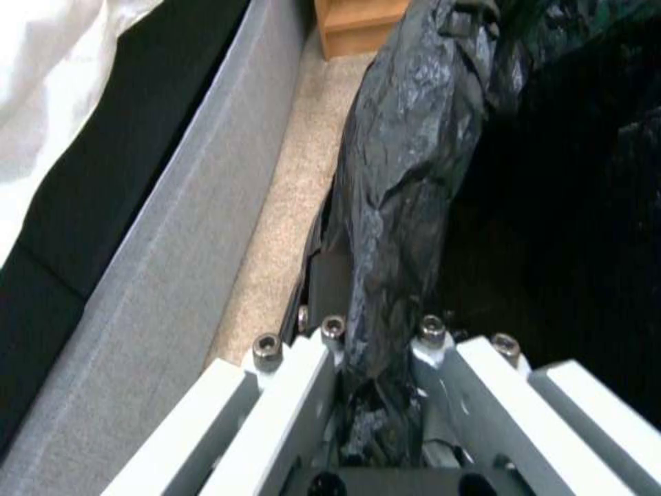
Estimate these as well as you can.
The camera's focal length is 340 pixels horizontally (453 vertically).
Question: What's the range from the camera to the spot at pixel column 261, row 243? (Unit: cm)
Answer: The camera is 63.7 centimetres from the spot at pixel column 261, row 243.

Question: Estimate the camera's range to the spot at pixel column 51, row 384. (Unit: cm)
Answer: Maybe 34.1 centimetres.

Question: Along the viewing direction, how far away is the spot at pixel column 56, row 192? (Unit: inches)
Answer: About 13.6 inches.

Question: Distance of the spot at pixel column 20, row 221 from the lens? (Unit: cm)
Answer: It's 25.4 centimetres away.

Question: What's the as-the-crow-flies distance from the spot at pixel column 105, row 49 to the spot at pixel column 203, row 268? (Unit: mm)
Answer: About 255 millimetres apart.

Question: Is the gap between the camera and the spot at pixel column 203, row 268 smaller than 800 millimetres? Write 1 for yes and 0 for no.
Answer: 1

